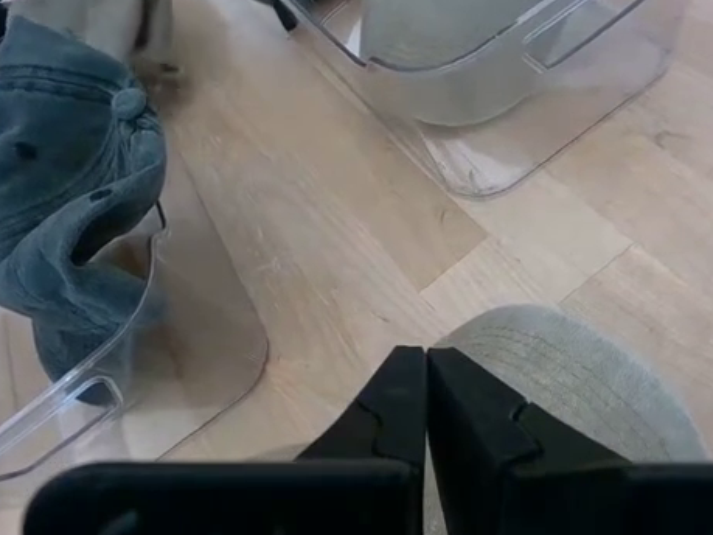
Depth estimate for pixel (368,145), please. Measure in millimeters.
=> approximately 328 millimeters
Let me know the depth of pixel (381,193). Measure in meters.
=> approximately 0.307 meters
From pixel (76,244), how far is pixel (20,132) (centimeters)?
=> approximately 11.5 centimeters
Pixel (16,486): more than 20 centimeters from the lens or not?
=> yes
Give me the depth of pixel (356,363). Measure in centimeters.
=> approximately 26.4 centimeters
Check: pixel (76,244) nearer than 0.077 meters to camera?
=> no
